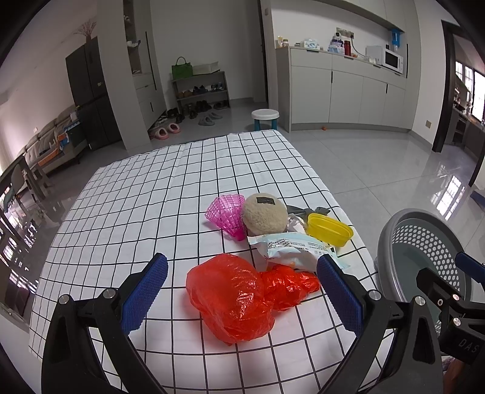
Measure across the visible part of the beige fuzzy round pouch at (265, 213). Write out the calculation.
Actual size ≈ 6.3 cm
Edges: (241, 216), (287, 211)
Size in pixels = √((287 − 241)² + (216 − 211)²) = 46 px
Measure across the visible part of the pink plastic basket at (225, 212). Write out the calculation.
Actual size ≈ 5.8 cm
Edges: (224, 195), (226, 233)
Size in pixels = √((226 − 224)² + (233 − 195)²) = 38 px
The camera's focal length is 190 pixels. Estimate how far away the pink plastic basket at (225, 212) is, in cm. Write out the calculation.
Distance from the camera = focal length × actual size / size in pixels = 190 × 5.8 / 38 = 29.0 cm
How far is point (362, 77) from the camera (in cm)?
125.9
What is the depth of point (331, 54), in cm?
111.7
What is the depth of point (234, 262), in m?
0.157
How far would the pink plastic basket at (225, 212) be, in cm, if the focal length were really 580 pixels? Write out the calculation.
Distance from the camera = focal length × actual size / size in pixels = 580 × 5.8 / 38 = 88.5 cm
